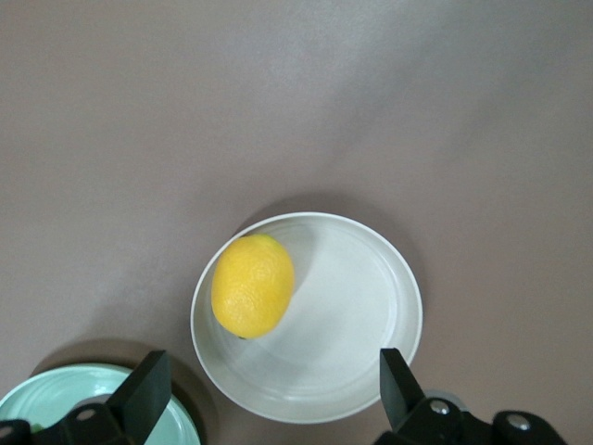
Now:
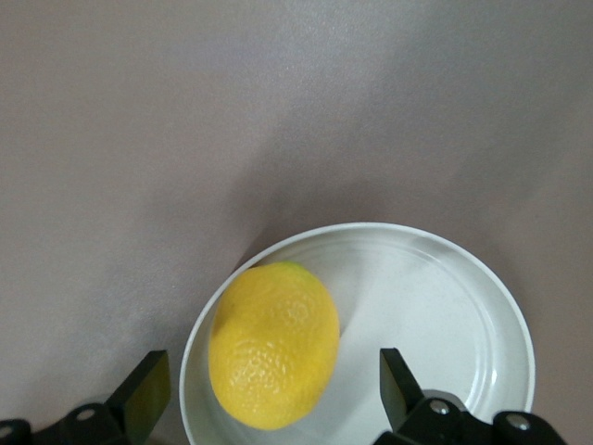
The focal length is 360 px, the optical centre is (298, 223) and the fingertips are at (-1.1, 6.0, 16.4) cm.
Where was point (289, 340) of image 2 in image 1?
[261, 279]
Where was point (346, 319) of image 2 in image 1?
[303, 276]
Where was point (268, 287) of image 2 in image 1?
[249, 248]
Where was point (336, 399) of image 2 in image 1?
[294, 329]
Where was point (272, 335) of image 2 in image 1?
[251, 275]
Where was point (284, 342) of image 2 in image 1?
[258, 280]
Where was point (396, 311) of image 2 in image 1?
[337, 273]
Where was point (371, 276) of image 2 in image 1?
[320, 248]
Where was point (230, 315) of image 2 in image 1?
[226, 263]
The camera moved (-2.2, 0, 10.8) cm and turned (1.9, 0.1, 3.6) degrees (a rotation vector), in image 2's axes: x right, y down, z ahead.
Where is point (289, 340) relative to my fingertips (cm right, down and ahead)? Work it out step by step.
Same point in image 1: (261, 279)
Lens distortion: small
Without the rotation = (261, 279) rotated by (-1.9, -0.1, -3.6) degrees = (264, 294)
Shift in y = 294 − 340 = -46 px
Pixels from centre = 294 − 223 = 71 px
Depth = (focal length × move down − pixels from centre × move ahead) ÷ shift = (360 × 0 − 71 × 10.8) ÷ (-46) = (0 − 766.8) ÷ (-46) = -766.8 ÷ (-46) = 16.7 cm
Right of the camera = (x − centre x) × depth ÷ focal length = (289 − 298) × 16.7 ÷ 360 = -0.4 cm
Down from the camera = (y − centre y) × depth ÷ focal length = (340 − 223) × 16.7 ÷ 360 = 5.4 cm
From the fingertips = (right, down, depth) − fingertips = (-0.4, 5.4, 16.7) − (-1.1, 6.0, 16.4) = (0.7, -0.6, 0.3) cm
Would closing now pinch that exact spot? yes
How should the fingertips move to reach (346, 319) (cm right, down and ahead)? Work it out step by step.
Same point in image 1: (303, 276)
Lens distortion: small
Without the rotation = (303, 276) rotated by (-1.9, -0.1, -3.6) degrees = (306, 288)
Shift in x = 306 − 346 = -40 px
Pixels from centre = 306 − 298 = 8 px
Depth = (focal length × move right − pixels from centre × move ahead) ÷ shift = (360 × (-2.2) − 8 × 10.8) ÷ (-40) = (-792 − 86.4) ÷ (-40) = -878.4 ÷ (-40) = 22.0 cm
Right of the camera = (x − centre x) × depth ÷ focal length = (346 − 298) × 22.0 ÷ 360 = 2.9 cm
Down from the camera = (y − centre y) × depth ÷ focal length = (319 − 223) × 22.0 ÷ 360 = 5.9 cm
From the fingertips = (right, down, depth) − fingertips = (2.9, 5.9, 22.0) − (-1.1, 6.0, 16.4) = (4.0, -0.1, 5.6) cm
Would closing now pinch that exact spot? no
